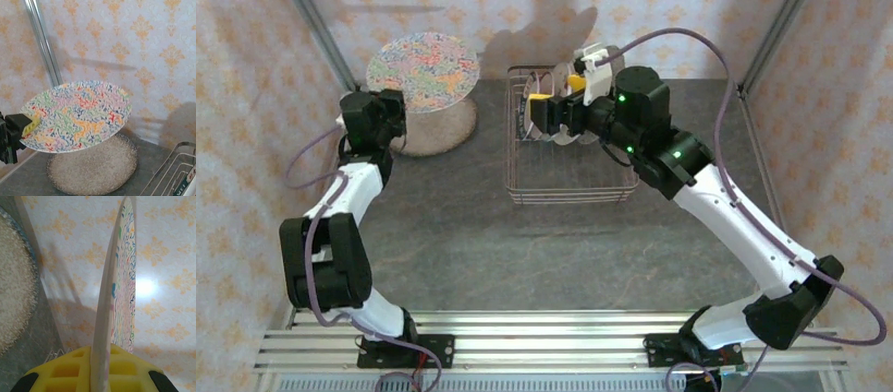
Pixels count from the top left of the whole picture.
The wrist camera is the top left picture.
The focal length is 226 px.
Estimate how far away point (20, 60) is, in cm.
72.8
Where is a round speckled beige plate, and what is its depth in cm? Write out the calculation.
Pixel: (95, 162)
Edges: (53, 183), (137, 155)
Apparent size = √((137 - 53)² + (183 - 155)²) = 89 px
Physical size ≈ 25.2 cm
Depth = focal length · physical size / apparent size = 226 · 25.2 / 89 = 64.0 cm
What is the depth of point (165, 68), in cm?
53.4
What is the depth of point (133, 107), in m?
0.675
